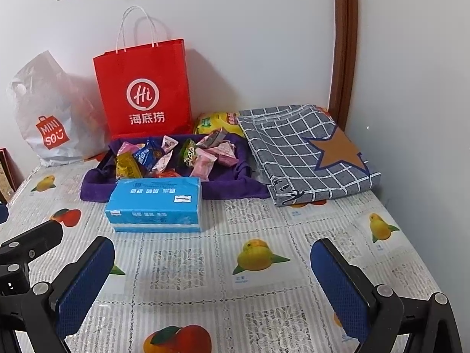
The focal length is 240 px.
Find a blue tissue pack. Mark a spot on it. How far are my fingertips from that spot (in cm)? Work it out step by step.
Where the fingertips would meet: pixel (214, 237), depth ≈ 12.9 cm
Blue tissue pack: pixel (151, 204), depth ≈ 35.7 cm
Forward = object depth − fingertip depth = 35.7 − 12.9 = 22.8 cm
Right of the fingertips ≈ -9.6 cm
Down from the fingertips ≈ 1.3 cm
Straight-line distance = √(forward² + right² + down²) = √(22.8² + (-9.6)² + 1.3²) = 24.8 cm
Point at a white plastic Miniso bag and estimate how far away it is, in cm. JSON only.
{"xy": [60, 124], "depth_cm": 51.6}
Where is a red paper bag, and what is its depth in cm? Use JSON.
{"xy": [143, 85], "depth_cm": 52.6}
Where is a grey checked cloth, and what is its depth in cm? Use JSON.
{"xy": [275, 131], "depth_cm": 59.4}
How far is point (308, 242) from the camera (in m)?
0.344
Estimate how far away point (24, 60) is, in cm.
51.5
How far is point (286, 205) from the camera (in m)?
0.418
